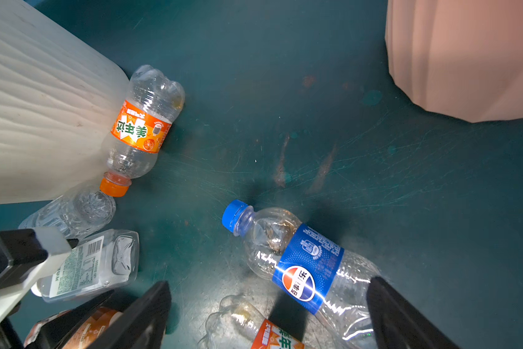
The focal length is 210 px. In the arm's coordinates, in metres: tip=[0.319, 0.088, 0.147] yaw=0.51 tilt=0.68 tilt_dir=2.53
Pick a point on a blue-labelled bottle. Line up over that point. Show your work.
Blue-labelled bottle: at (303, 268)
Going straight down, the gripper lands at: (291, 250)
Gap right in the image: about 0.010 m
Gap up in the image: about -0.013 m
Image right, in the arm's axes = (cos(yaw), sin(yaw)) = (cos(0.51), sin(0.51)) = (0.873, 0.488)
Image up, in the arm's axes = (-sin(yaw), cos(yaw)) = (-0.488, 0.873)
Move = gap right * image right + gap up * image up = 0.010 * (0.873, 0.488) + (-0.013) * (-0.488, 0.873) = (0.015, -0.006) m
New position = tip + move = (0.319, 0.088) + (0.015, -0.006) = (0.334, 0.082) m
Length of the move = sqrt(0.015^2 + (-0.006)^2) = 0.016 m
Lined up before moving (within 0.02 m)? 0.016 < 0.02, so yes
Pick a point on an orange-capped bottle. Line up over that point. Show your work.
Orange-capped bottle: at (140, 129)
Going straight down, the gripper lands at: (291, 250)
Gap right in the image: about -0.174 m
Gap up in the image: about 0.115 m
Image right, in the arm's axes = (cos(yaw), sin(yaw)) = (cos(0.51), sin(0.51)) = (0.873, 0.488)
Image up, in the arm's axes = (-sin(yaw), cos(yaw)) = (-0.488, 0.873)
Move = gap right * image right + gap up * image up = -0.174 * (0.873, 0.488) + 0.115 * (-0.488, 0.873) = (-0.208, 0.015) m
New position = tip + move = (0.319, 0.088) + (-0.208, 0.015) = (0.111, 0.103) m
Length of the move = sqrt((-0.208)^2 + 0.015^2) = 0.209 m
Lined up before moving (within 0.02 m)? 0.209 >= 0.02, so no
